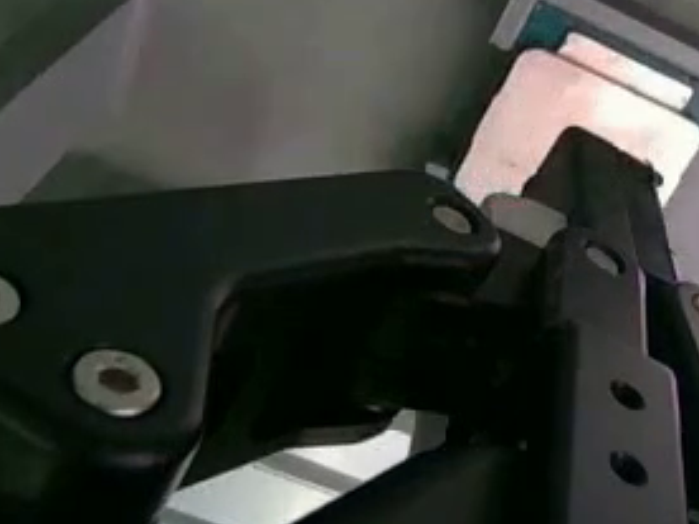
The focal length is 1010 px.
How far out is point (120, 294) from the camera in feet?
0.273

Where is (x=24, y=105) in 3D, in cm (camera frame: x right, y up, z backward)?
(-5.4, 2.7, -18.1)

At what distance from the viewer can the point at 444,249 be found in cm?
11.1

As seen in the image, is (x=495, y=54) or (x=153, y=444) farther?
(x=495, y=54)

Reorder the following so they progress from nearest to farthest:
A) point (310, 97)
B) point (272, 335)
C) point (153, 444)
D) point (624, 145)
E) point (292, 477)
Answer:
point (153, 444) < point (272, 335) < point (624, 145) < point (310, 97) < point (292, 477)

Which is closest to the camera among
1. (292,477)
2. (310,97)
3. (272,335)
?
(272,335)

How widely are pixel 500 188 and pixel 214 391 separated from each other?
5.20 inches

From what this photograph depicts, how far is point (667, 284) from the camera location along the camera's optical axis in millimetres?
132

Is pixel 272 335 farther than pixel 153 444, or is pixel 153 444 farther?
pixel 272 335

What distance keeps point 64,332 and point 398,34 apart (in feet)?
0.492

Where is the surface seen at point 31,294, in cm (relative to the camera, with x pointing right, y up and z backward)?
(-2.3, -0.2, -8.0)

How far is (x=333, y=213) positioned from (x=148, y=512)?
4.2 cm

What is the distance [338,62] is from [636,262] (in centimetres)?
10.7

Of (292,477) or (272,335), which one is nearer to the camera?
(272,335)

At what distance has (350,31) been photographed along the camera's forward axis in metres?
0.216

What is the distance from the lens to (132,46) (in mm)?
226

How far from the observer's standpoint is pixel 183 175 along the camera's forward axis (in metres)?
0.243

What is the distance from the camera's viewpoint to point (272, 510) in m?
0.311

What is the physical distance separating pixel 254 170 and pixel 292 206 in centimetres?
13.4

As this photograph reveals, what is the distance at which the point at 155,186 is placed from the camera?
24.6cm

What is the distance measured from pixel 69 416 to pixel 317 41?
0.524 ft

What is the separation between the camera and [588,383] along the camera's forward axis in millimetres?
90

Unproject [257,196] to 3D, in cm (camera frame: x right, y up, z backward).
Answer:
(-0.9, 0.7, -10.5)
